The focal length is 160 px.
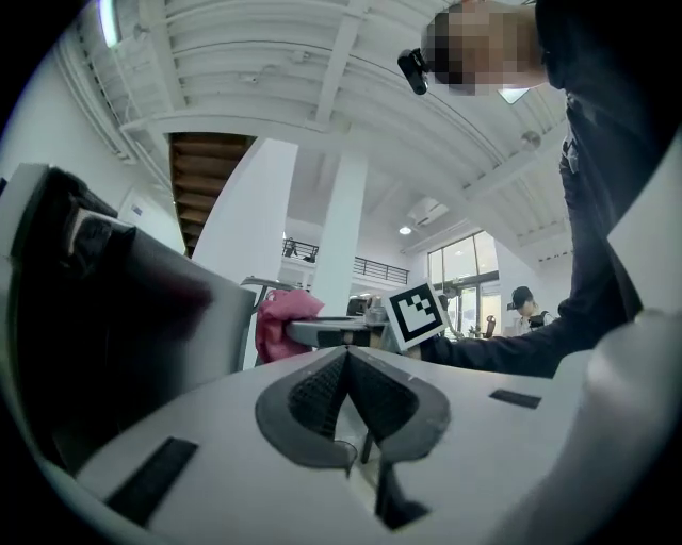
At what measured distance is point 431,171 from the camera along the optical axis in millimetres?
1511

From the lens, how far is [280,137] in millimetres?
1246

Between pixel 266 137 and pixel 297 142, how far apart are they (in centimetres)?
32.8

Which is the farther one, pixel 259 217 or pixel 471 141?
pixel 259 217

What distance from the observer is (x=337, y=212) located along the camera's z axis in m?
0.999

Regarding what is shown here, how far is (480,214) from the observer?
5.857ft

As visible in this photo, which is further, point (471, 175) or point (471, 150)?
point (471, 175)

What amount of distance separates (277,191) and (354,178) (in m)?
1.799

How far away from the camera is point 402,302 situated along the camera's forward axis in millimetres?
174

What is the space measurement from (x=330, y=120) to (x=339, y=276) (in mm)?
1518

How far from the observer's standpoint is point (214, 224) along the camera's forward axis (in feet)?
3.186

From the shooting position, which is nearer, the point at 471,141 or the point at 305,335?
the point at 305,335

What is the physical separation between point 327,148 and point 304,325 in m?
1.694

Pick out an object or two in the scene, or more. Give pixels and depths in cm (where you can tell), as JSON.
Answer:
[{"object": "pink cloth", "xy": [280, 323], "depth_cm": 18.8}, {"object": "fridge", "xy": [117, 340]}]

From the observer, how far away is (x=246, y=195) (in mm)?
1330

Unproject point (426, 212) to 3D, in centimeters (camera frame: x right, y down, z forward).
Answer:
(291.3, -201.8, 521.9)

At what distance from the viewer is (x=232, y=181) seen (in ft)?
3.504

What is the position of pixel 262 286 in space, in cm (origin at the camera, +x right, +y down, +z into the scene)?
(-66.7, 14.7, 121.9)
